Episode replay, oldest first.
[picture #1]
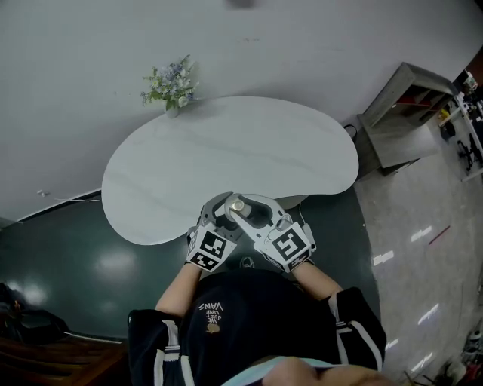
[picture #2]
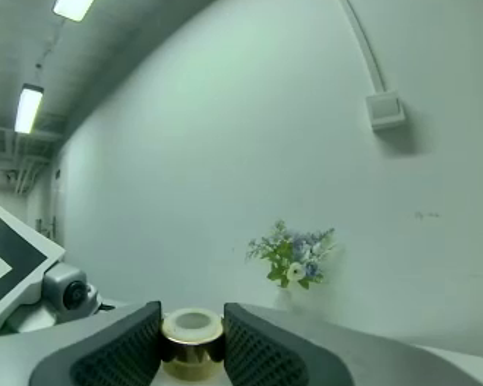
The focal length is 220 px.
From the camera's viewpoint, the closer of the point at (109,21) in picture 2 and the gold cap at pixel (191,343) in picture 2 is the gold cap at pixel (191,343) in picture 2.
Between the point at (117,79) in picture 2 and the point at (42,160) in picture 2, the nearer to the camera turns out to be the point at (117,79) in picture 2.
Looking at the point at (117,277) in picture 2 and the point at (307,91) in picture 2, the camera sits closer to the point at (307,91) in picture 2.
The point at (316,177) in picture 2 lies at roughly 69 centimeters from the camera.
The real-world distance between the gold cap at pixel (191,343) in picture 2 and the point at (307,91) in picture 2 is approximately 79 centimeters.
